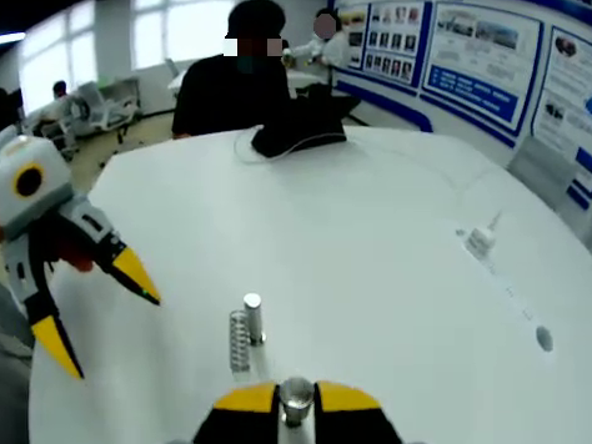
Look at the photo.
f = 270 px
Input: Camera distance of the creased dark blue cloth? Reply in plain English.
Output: This photo doesn't show any creased dark blue cloth.
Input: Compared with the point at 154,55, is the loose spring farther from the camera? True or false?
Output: false
